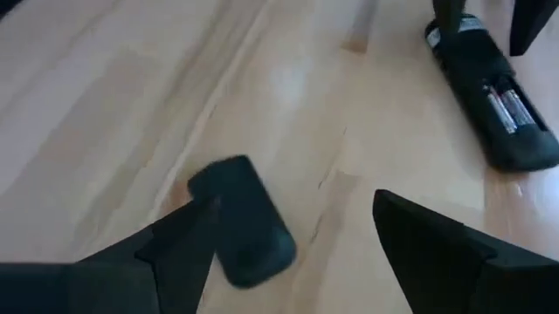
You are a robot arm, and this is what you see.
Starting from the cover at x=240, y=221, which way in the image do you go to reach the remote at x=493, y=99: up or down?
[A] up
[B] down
A
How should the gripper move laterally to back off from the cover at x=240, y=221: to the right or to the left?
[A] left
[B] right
B
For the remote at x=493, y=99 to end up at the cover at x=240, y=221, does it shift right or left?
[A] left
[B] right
A
